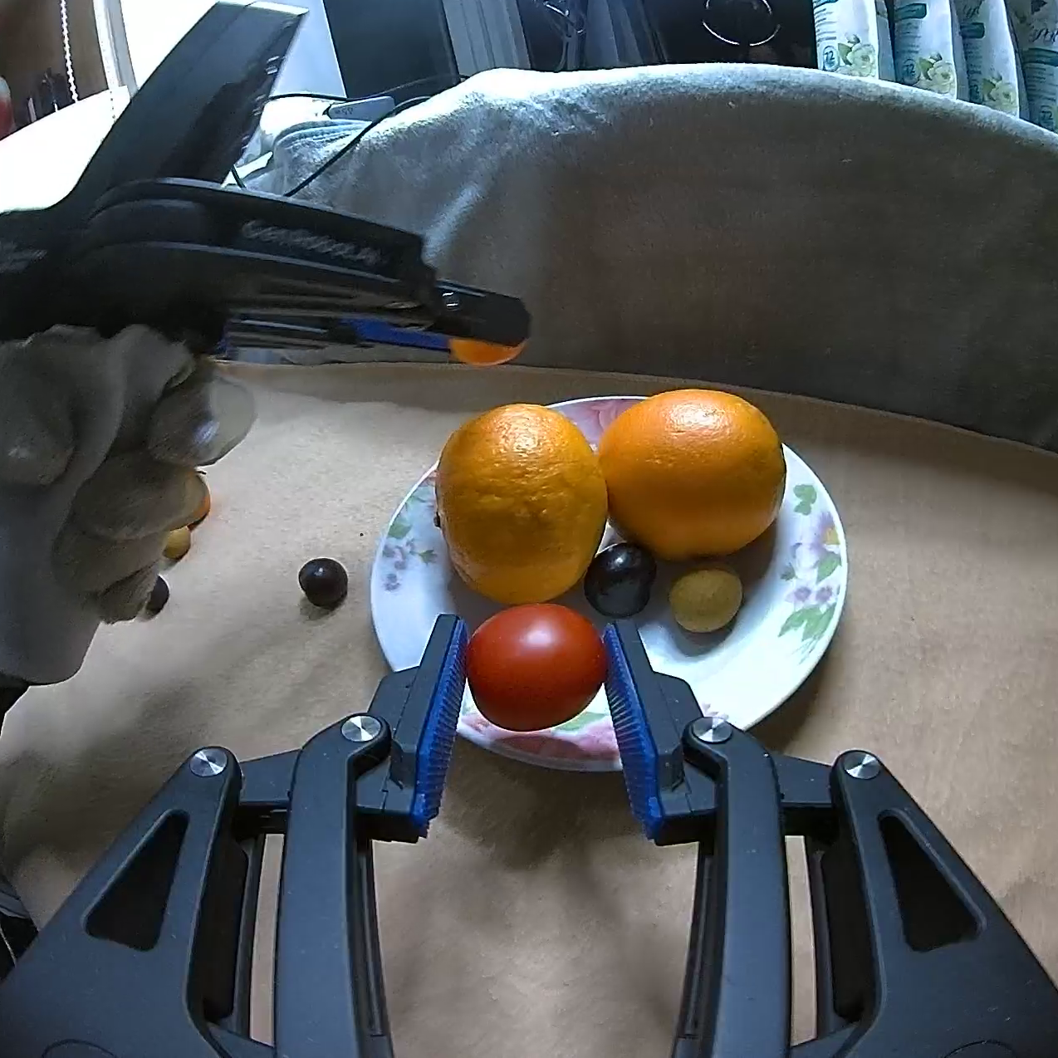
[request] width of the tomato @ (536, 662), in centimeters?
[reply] 3.1 centimeters.
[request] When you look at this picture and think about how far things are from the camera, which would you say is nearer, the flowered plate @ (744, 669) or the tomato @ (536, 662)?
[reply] The tomato.
